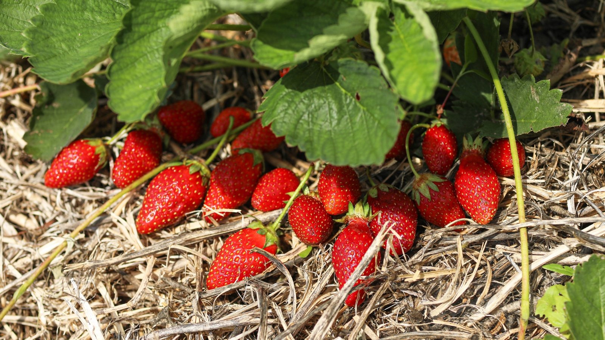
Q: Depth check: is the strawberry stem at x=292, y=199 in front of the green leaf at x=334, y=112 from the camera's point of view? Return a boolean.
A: false
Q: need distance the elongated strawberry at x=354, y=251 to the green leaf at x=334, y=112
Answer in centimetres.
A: roughly 6.3 centimeters
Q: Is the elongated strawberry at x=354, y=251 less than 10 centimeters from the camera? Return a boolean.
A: false
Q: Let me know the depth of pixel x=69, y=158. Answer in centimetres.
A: roughly 31.8 centimeters
